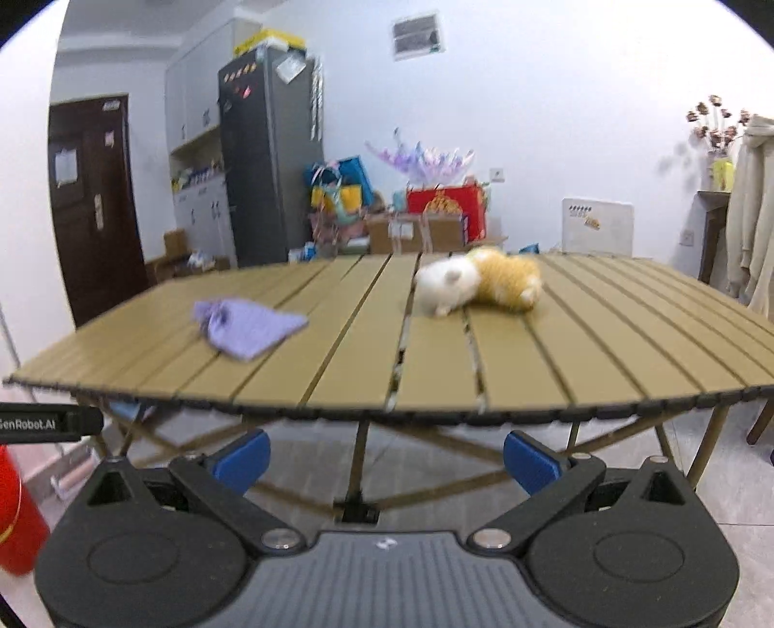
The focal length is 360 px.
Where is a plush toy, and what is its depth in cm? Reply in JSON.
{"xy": [479, 283], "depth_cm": 37.6}
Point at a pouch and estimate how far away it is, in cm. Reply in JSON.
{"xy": [249, 326], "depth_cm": 34.3}
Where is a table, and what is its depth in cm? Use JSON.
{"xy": [605, 348], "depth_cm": 27.6}
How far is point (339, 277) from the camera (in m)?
0.590
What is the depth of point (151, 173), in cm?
269.1
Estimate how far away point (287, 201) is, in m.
2.145
